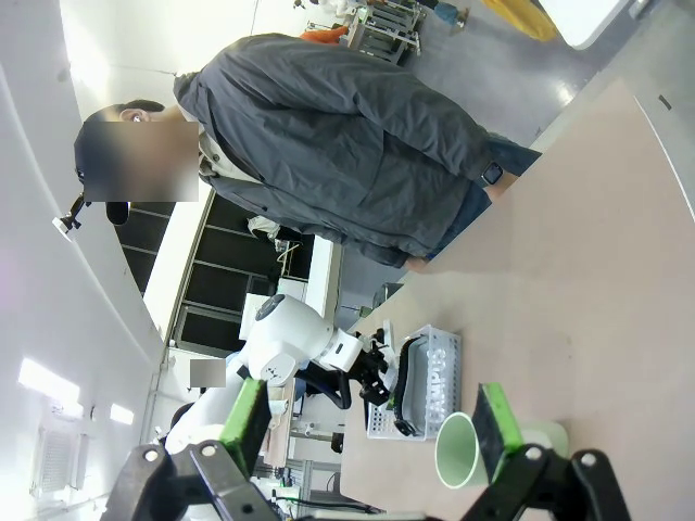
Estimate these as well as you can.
The surface at (109, 343) is farther from the camera than the surface at (494, 259) by 2.7 m.
The surface at (119, 429) sits 3.8 m from the camera.
In camera coordinates, the surface at (27, 394) has a depth of 1.9 m.
From the viewpoint of this photo, the surface at (98, 424) is 3.2 m away.
Looking through the camera, the surface at (95, 15) is about 3.0 m away.
Measured point to point, the surface at (95, 15) and the surface at (510, 54) are 4.2 m apart.
The camera sees the surface at (510, 54) at a depth of 2.1 m.
